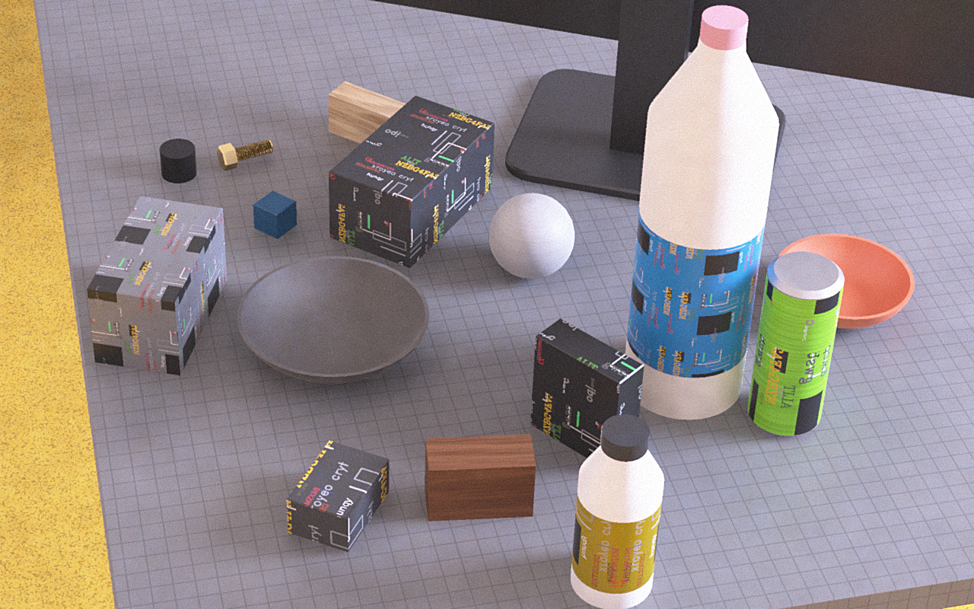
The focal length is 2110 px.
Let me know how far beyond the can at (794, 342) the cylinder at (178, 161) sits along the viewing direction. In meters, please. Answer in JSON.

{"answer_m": 0.27}

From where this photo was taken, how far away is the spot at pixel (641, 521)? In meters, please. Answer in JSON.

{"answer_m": 1.34}

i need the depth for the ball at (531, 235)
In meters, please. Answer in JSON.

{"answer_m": 1.61}

